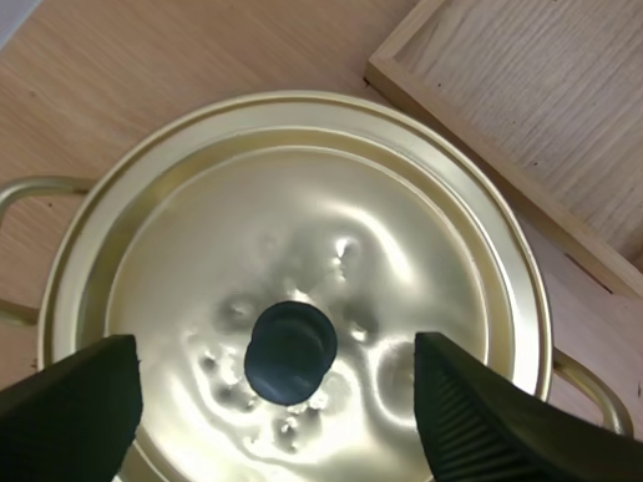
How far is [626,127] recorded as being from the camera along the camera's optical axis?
8.73 inches

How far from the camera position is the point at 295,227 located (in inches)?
6.49

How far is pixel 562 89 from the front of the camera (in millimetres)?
222

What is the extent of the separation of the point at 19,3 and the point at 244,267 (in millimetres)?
187

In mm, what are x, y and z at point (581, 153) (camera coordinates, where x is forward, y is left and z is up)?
(223, -121, 41)

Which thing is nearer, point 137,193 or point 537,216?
point 137,193

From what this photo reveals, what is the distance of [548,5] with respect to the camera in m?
0.22

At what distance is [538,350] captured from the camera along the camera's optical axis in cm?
16.0

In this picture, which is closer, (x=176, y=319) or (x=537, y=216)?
(x=176, y=319)

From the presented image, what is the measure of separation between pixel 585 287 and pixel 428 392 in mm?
163

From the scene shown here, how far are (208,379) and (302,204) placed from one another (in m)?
0.07

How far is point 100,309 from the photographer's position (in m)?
0.17

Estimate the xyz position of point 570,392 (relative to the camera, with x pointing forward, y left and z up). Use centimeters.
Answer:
(23.3, -12.0, -7.4)

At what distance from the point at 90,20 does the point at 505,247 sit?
0.22 meters

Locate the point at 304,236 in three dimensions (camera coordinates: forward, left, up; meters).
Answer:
(0.164, 0.006, 0.002)

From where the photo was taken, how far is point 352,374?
0.16 meters

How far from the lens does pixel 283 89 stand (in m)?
0.23

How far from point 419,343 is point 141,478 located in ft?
0.37

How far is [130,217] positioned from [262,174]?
4.8 cm

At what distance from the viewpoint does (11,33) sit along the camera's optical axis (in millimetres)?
237

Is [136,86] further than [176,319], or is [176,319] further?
[136,86]
